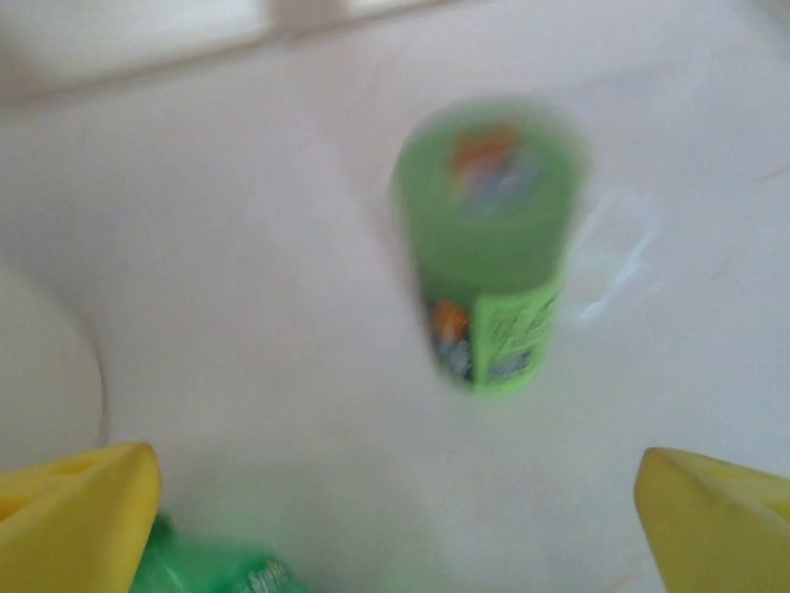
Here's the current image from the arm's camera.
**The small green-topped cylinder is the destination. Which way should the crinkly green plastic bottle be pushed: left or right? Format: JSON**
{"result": "right"}

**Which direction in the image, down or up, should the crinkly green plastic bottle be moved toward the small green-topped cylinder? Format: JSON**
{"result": "up"}

